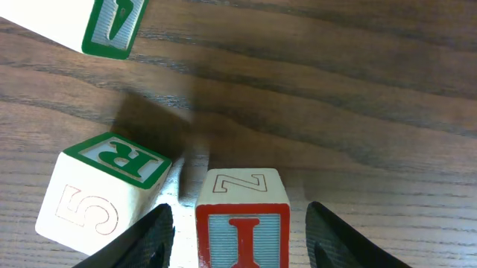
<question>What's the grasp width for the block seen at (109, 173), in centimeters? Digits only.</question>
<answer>2.9</answer>
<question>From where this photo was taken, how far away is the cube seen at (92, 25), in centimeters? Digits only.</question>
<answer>6.7</answer>
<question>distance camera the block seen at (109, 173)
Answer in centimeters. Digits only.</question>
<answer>7.4</answer>
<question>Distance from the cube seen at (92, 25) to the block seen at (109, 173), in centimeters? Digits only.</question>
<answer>4.3</answer>
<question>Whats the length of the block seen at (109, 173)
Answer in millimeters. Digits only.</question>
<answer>41</answer>
